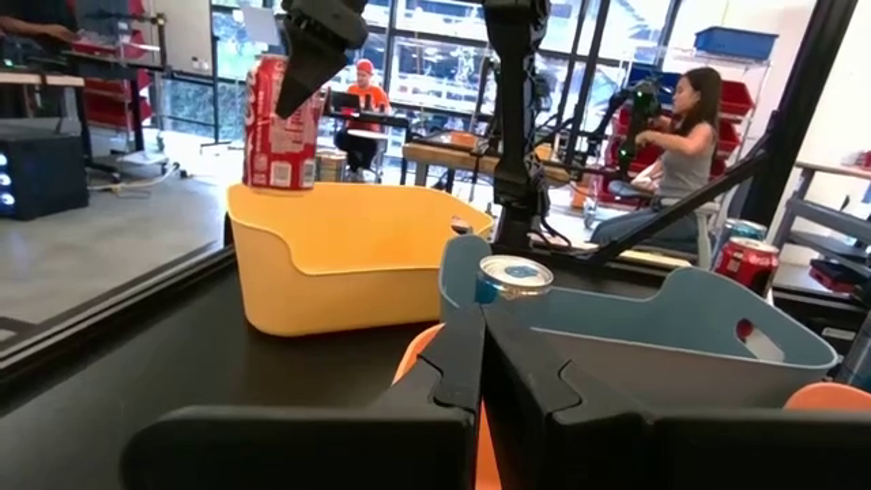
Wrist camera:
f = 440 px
**Question:** Turned upside down by a half turn, would the image show the red can seen at x=279, y=138 in its right half?
**Answer:** Yes.

**Question:** If the picture were mirrored horizontally, on which side of the blue soda can seen at x=515, y=278 would the red can seen at x=279, y=138 show up, left or right?
**Answer:** Right.

**Question:** If a horizontal line swept down the image from its top edge, which would it touch first, the blue soda can seen at x=515, y=278 or the red can seen at x=279, y=138?
**Answer:** The red can.

**Question:** Would moving the gripper left in the camera's view bring it closer to the blue soda can seen at x=515, y=278?
**Answer:** No.

